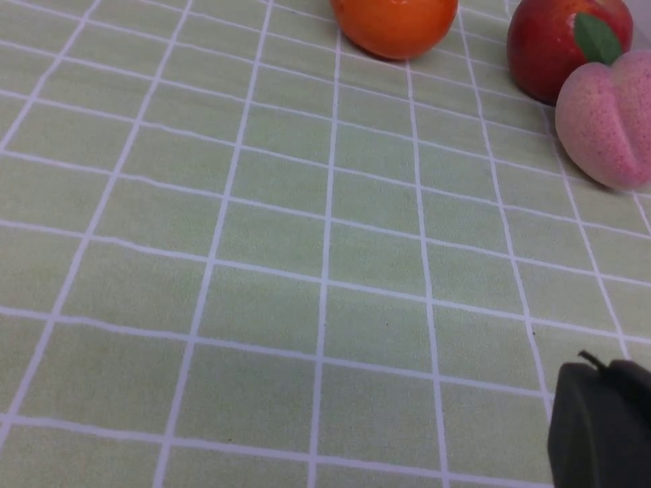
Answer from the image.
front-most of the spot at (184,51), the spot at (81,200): spot at (81,200)
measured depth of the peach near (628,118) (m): 0.33
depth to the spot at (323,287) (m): 0.26
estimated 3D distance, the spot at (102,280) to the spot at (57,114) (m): 0.10
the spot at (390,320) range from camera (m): 0.26
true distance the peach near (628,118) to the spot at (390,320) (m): 0.19
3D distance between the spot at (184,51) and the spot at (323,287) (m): 0.17
